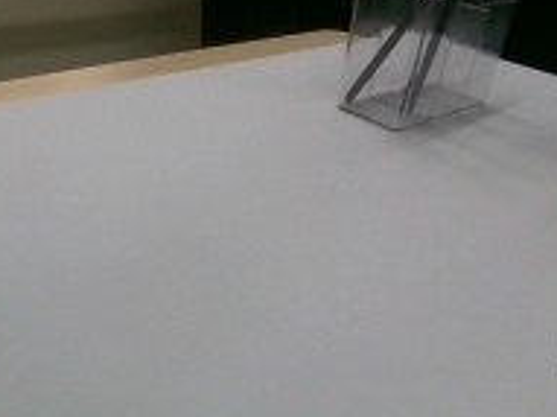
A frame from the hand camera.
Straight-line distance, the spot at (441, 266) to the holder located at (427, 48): 0.190m.
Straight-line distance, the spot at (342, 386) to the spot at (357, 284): 0.067m.
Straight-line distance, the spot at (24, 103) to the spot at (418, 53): 0.277m.
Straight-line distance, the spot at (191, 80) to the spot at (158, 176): 0.178m.
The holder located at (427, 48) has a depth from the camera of 0.446m.
